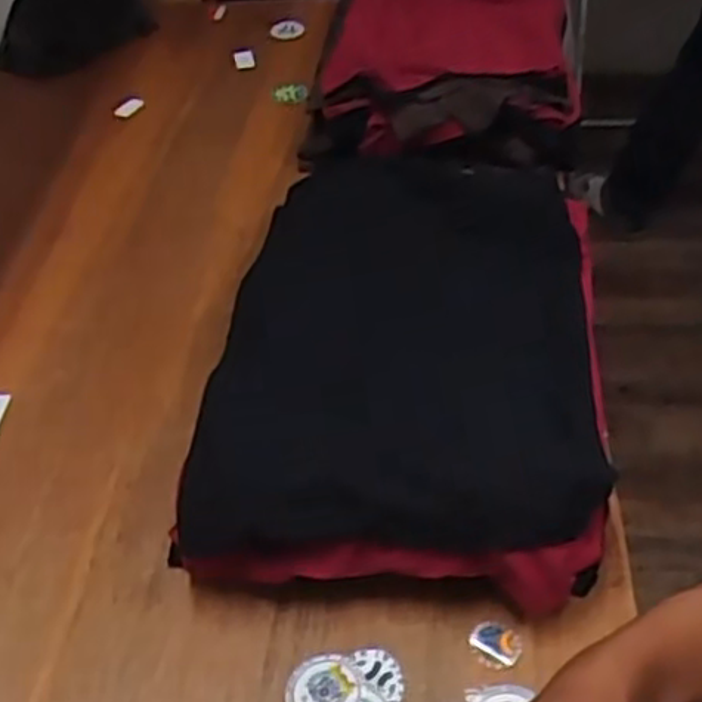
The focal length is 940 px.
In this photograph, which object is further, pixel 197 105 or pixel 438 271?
pixel 197 105

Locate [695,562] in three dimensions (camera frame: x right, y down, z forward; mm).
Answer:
(614, 376, 1701)

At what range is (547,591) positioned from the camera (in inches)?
29.69

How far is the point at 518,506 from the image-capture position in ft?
2.51

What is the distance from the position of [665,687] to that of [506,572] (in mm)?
394

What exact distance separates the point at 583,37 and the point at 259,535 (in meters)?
1.87

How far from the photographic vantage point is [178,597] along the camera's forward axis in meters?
0.81

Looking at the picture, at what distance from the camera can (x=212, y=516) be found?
80.6 centimetres

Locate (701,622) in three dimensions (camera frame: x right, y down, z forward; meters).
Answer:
(0.141, 0.109, 0.384)

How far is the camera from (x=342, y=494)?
79.6 centimetres

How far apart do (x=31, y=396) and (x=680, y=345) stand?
146.4cm

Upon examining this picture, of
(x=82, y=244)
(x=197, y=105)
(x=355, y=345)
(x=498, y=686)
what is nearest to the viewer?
(x=498, y=686)

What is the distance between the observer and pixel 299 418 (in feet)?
3.08

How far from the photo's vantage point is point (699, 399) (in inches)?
76.83

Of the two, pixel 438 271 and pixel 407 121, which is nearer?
pixel 438 271

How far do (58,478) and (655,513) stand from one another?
121.1 cm

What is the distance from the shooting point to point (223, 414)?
92.9 centimetres

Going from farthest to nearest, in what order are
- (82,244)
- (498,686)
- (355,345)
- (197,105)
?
1. (197,105)
2. (82,244)
3. (355,345)
4. (498,686)

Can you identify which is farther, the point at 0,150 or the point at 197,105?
the point at 197,105

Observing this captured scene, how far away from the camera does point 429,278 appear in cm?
107.5

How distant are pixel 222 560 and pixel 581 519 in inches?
11.64

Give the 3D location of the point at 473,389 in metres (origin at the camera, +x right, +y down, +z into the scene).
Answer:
(0.125, 0.039, 0.965)

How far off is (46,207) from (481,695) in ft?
3.00
